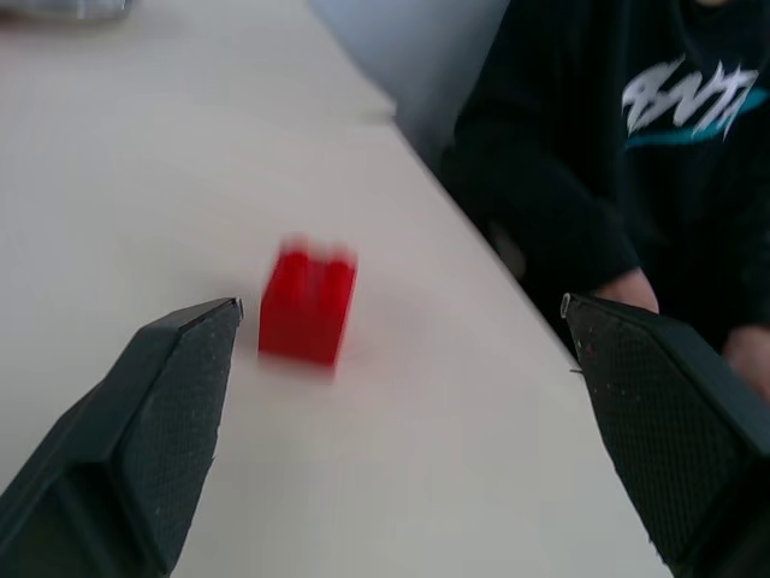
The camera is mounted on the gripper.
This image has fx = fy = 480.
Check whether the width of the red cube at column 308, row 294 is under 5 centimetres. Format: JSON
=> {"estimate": true}
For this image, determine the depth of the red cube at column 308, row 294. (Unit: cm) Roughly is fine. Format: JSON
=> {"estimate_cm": 17}
